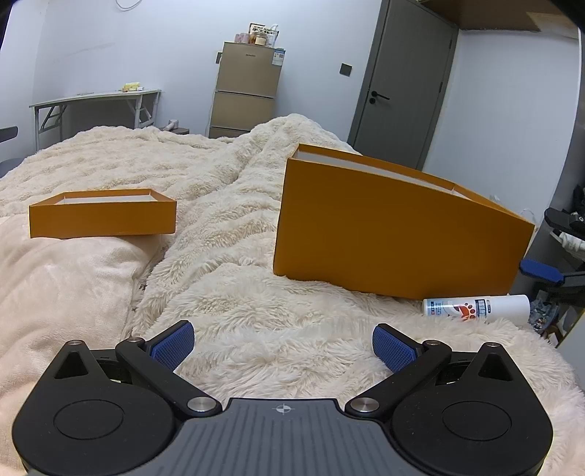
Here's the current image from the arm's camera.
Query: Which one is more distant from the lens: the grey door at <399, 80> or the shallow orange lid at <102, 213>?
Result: the grey door
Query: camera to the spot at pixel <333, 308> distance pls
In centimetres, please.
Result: 19.8 centimeters
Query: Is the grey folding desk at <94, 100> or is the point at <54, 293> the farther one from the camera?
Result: the grey folding desk
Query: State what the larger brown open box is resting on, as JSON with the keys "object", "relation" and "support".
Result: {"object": "larger brown open box", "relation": "on", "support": "fluffy cream-coloured fabric"}
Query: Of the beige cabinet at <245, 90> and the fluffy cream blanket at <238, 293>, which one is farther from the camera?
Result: the beige cabinet
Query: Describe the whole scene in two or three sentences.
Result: Two brown open boxes, one larger than the other, and a white cylindrical item with a printed end sit on a fluffy cream-coloured fabric. Black gripper parts with blue pads reach in from the bottom edge. Behind them is a room with pale walls, a folding table, a tall cabinet with things on top and a grey door.
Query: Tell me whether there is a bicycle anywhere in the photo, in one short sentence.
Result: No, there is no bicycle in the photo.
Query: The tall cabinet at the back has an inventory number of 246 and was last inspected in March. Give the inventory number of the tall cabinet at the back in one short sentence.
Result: The tall cabinet's inventory number is 246.
